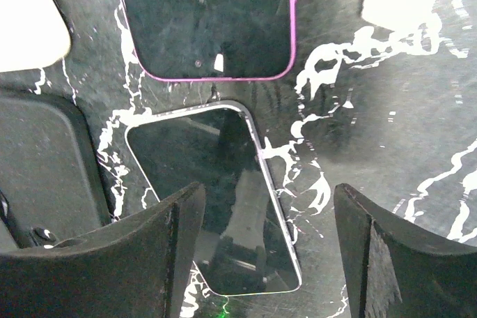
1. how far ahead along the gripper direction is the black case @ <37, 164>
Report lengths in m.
0.034 m.
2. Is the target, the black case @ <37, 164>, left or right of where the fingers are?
Left.
